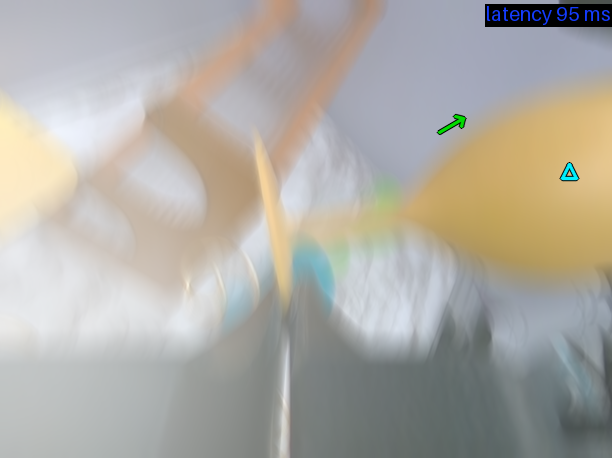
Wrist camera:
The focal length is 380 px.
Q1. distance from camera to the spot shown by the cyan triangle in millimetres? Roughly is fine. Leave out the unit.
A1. 123

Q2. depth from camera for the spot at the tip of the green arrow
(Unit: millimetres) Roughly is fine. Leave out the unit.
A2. 748

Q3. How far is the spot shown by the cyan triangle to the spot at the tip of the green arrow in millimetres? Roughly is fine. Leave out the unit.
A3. 698

